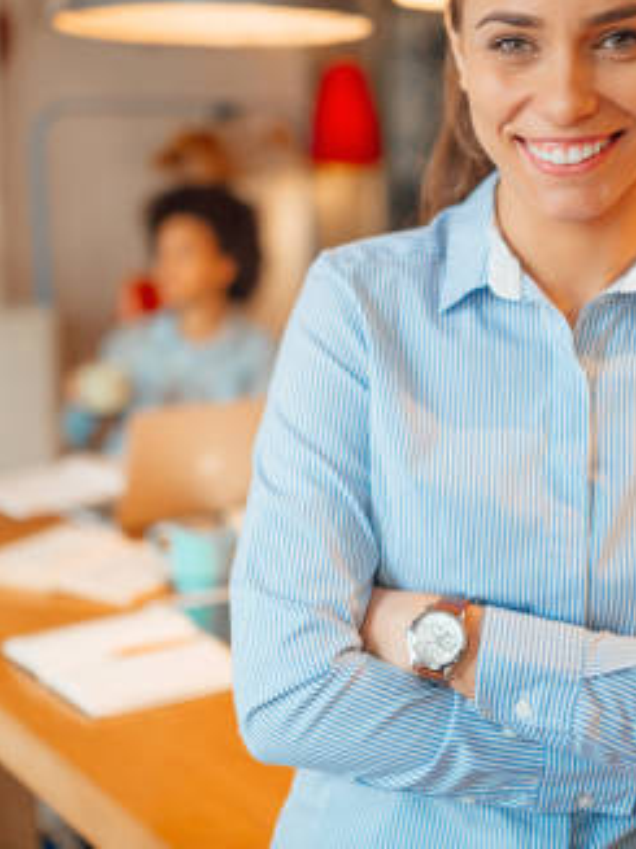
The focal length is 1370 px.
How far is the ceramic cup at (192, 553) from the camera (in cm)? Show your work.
Opposite edges: (149, 537), (236, 537)
Real size ≈ 12.9 cm
Size in the image = 236 − 149 = 87 px
Distance from the camera = focal length × real size / size in the image = 1370 × 12.9 / 87 = 203.1 cm
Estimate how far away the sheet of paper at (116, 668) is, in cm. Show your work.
Opposite edges: (40, 686), (226, 643)
Real size ≈ 24.3 cm
Size in the image = √((226 − 40)² + (686 − 643)²) = 191 px
Distance from the camera = focal length × real size / size in the image = 1370 × 24.3 / 191 = 174.3 cm
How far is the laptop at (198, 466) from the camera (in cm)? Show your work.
Opposite edges: (123, 466), (251, 466)
Real size ≈ 22.1 cm
Size in the image = 251 − 123 = 128 px
Distance from the camera = focal length × real size / size in the image = 1370 × 22.1 / 128 = 236.5 cm
